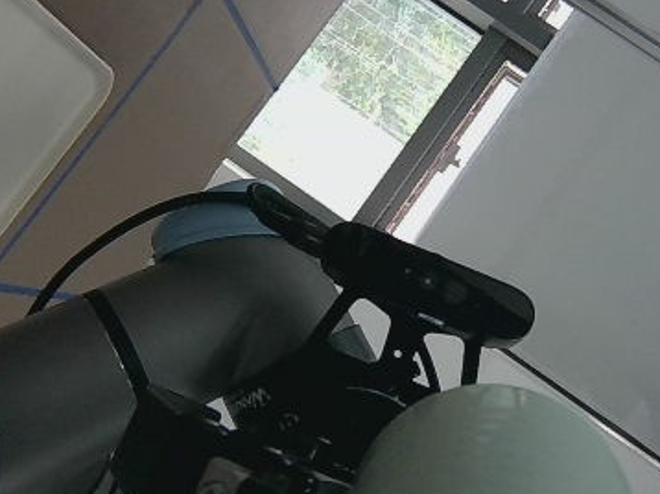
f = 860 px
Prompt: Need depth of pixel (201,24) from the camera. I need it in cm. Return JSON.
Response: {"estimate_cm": 95.3}

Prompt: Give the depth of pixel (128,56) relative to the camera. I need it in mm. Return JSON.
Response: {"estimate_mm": 865}

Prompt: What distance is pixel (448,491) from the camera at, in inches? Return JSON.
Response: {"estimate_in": 7.5}

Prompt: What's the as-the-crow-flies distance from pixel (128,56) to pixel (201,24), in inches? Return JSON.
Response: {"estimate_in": 4.7}

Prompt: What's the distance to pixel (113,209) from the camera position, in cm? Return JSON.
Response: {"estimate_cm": 107.3}

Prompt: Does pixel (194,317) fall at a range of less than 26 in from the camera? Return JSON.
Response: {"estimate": true}

